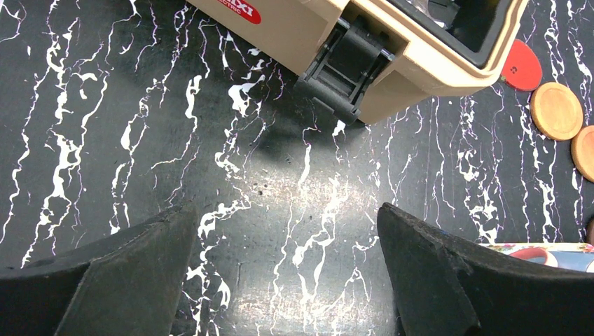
Input: How far away does the tan toolbox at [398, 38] sit from the point where this was shot in centimeters?
Output: 21.0 centimeters from the camera.
Input: Is the tan toolbox further left than the gripper is? Yes or no?
Output: No.
